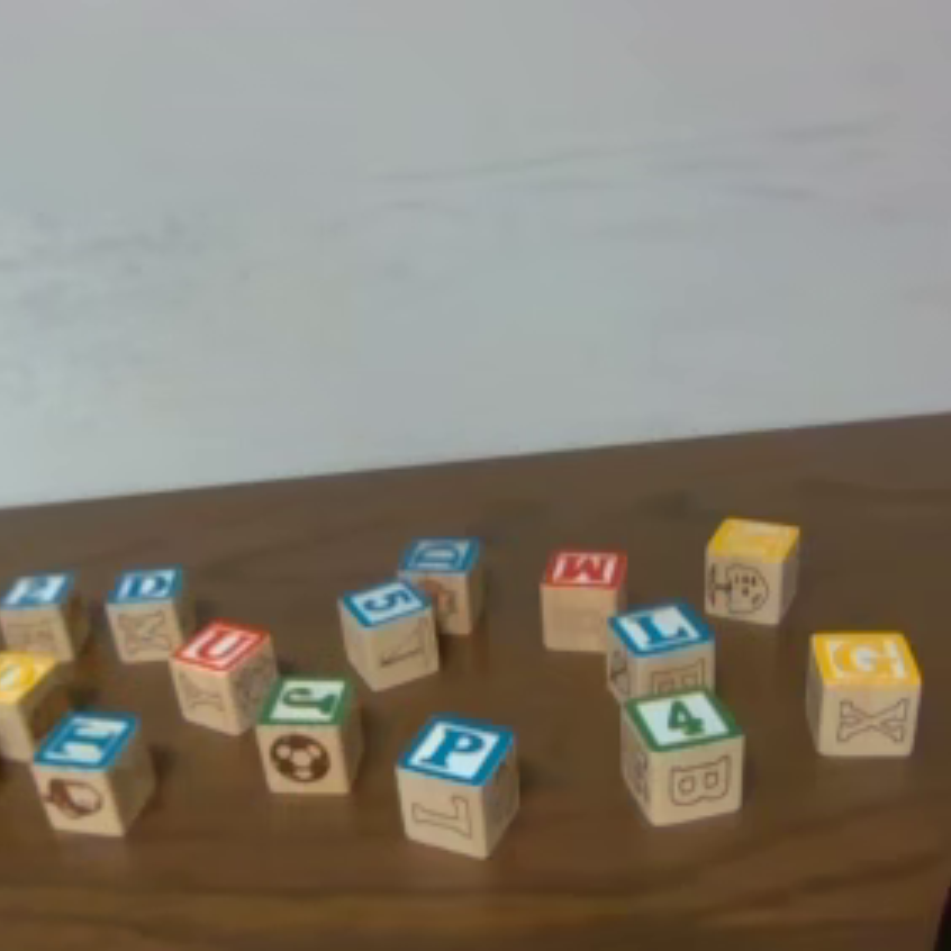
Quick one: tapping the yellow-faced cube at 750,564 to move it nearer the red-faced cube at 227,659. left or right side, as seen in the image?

Right

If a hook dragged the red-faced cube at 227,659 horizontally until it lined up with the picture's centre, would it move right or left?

Right

